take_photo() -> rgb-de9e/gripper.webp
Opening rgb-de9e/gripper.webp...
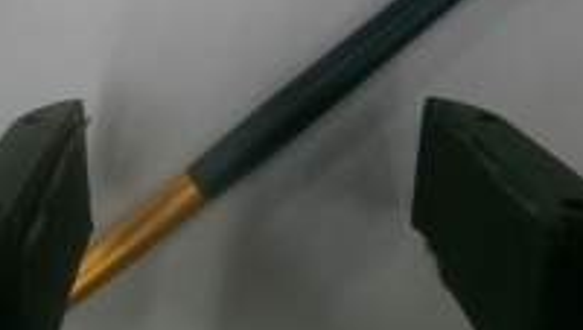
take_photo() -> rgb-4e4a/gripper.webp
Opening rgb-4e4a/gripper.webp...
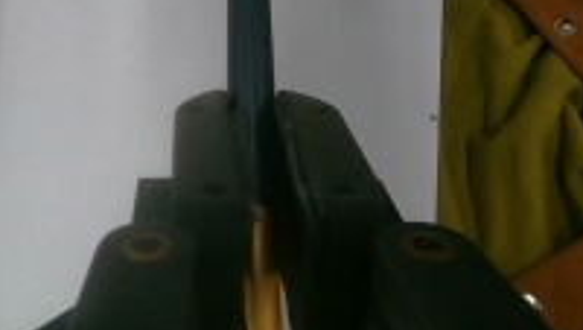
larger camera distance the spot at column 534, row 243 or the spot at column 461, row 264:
the spot at column 534, row 243
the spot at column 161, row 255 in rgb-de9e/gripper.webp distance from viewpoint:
12.0 cm
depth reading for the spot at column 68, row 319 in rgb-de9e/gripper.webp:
12.2 cm
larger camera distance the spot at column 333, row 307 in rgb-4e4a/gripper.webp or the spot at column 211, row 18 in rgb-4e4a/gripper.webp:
the spot at column 211, row 18 in rgb-4e4a/gripper.webp
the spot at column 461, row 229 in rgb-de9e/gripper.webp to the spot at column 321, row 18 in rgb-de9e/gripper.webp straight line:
4.7 cm
